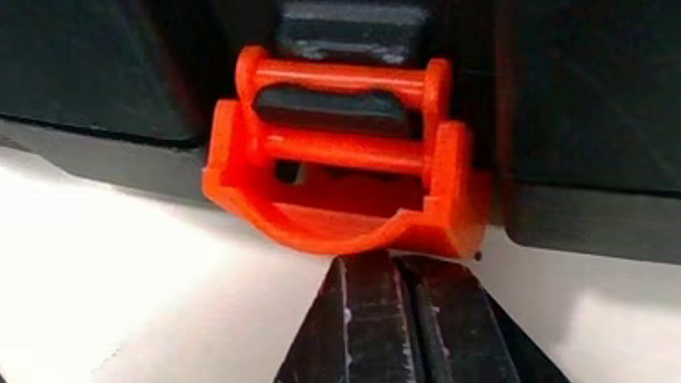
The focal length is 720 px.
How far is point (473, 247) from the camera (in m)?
0.087
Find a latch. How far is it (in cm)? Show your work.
Pixel: (344, 164)
Edges: (209, 146), (470, 162)
Apparent size = √((470 - 209)² + (162 - 146)²) = 261 px
Actual size ≈ 2.6 cm
Depth = focal length × actual size / apparent size = 720 × 2.6 / 261 = 7.2 cm
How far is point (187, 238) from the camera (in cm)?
11.7
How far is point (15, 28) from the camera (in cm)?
6.9
